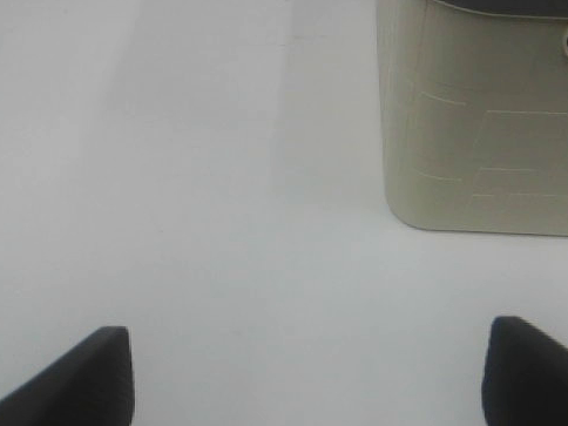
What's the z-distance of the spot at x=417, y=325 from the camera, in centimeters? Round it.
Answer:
Its depth is about 39 centimeters.
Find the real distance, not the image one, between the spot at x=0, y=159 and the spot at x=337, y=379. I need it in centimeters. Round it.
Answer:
About 33 centimeters apart.
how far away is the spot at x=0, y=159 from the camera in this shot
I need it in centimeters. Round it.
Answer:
I'd estimate 49 centimeters.
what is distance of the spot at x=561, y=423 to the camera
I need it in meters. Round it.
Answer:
It's about 0.09 meters away.
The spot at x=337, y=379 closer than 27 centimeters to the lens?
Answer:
no
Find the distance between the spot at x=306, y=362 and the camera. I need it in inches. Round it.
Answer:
15 inches.
